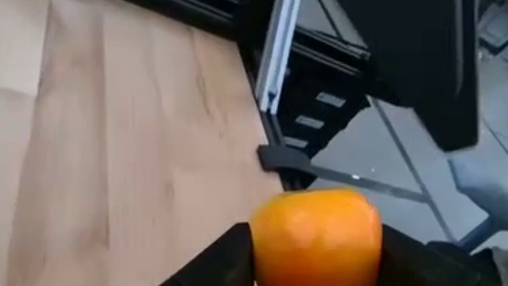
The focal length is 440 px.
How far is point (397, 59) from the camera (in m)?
0.091
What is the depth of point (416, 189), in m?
2.370
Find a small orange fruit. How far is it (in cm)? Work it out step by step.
Pixel: (315, 260)
Edge pixels: (256, 279), (377, 270)
Apparent span = √((377 − 256)² + (279 − 270)²) = 121 px
Physical span ≈ 2.6 cm
Depth = focal length × physical span ÷ apparent span = 440 × 2.6 ÷ 121 = 9.5 cm
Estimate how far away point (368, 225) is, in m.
0.095
